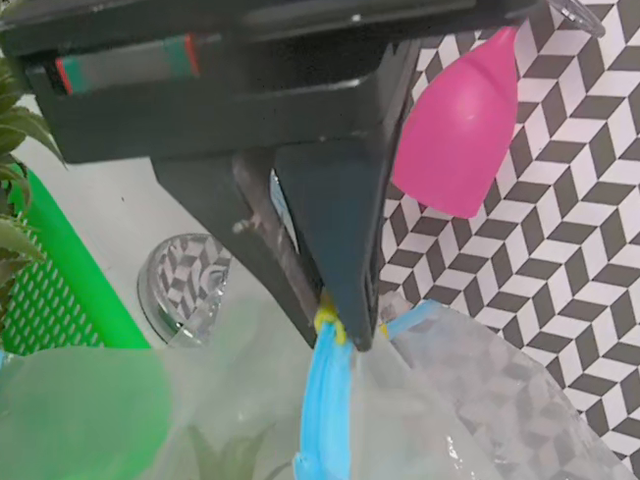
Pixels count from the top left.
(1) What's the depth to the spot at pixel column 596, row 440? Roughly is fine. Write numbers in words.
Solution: Five hundred forty-three millimetres
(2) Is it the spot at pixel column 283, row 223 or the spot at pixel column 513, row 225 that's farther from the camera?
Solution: The spot at pixel column 513, row 225
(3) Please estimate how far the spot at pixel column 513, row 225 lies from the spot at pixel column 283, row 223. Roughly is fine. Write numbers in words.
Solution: Four hundred eighty-two millimetres
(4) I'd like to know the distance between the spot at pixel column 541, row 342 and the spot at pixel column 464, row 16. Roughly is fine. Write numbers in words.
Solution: Five hundred thirty-two millimetres
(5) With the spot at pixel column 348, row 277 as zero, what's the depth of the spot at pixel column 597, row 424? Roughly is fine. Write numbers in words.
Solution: Four hundred forty-two millimetres
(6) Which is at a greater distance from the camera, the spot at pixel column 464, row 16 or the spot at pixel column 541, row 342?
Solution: The spot at pixel column 541, row 342
